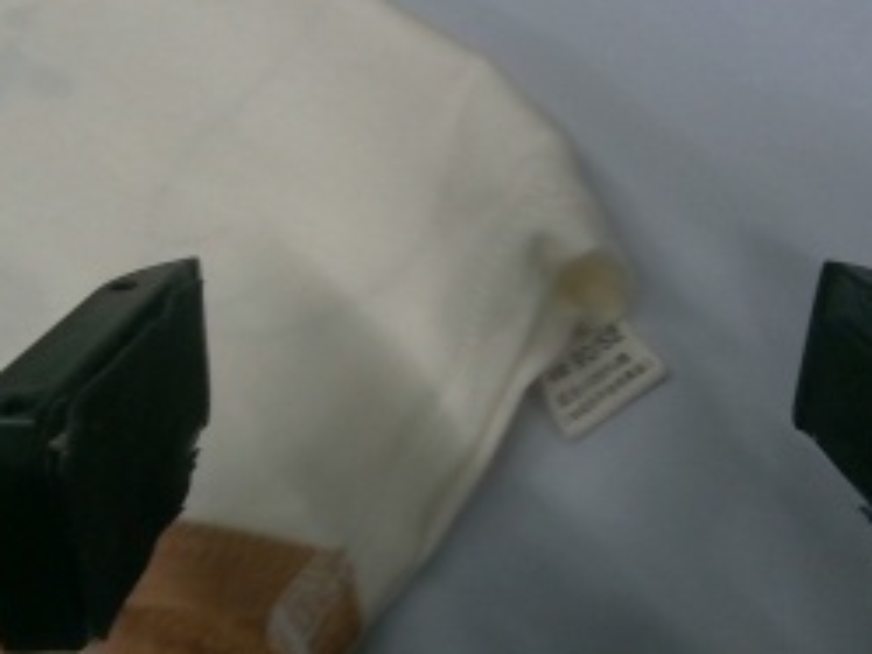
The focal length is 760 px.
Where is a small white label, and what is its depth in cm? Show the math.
Position in the image: (600, 375)
Edges: (544, 404), (640, 340)
Size in the image = √((640 − 544)² + (404 − 340)²) = 115 px
Actual size ≈ 1.8 cm
Distance from the camera = focal length × actual size ÷ size in the image = 760 × 1.8 ÷ 115 = 11.9 cm
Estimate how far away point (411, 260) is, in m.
0.130
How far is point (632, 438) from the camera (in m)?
0.114
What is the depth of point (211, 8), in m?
0.161
